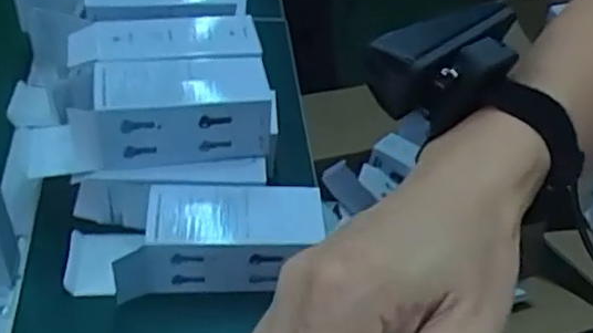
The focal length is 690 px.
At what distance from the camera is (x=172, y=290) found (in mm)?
626

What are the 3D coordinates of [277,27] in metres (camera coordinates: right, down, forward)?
(-0.026, -0.191, 0.939)

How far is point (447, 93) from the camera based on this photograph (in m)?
0.277

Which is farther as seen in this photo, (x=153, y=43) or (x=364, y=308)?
(x=153, y=43)

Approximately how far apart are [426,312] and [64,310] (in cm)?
47.7

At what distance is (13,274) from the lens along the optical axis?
618mm

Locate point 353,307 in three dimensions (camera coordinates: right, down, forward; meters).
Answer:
(0.017, 0.042, 0.207)

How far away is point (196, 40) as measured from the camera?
0.663 m

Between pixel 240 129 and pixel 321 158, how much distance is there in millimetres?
695

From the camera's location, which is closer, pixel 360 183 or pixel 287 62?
pixel 287 62

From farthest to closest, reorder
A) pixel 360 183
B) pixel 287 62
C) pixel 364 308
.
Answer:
1. pixel 360 183
2. pixel 287 62
3. pixel 364 308

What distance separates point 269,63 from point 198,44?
12.47 inches

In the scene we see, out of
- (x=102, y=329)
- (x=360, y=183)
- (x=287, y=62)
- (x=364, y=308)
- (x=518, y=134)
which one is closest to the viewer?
(x=364, y=308)

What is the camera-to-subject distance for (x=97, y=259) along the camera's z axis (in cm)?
63.9

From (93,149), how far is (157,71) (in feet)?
0.305

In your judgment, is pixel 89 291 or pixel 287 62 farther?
pixel 287 62

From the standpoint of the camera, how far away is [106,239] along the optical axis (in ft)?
2.153

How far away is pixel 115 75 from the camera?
2.045ft

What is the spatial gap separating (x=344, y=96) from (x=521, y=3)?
2.276ft

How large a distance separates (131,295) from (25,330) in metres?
0.094

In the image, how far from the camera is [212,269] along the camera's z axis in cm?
61.8

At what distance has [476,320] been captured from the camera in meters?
0.211

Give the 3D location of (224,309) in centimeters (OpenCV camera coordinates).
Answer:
(-6.7, 13.3, 63.7)
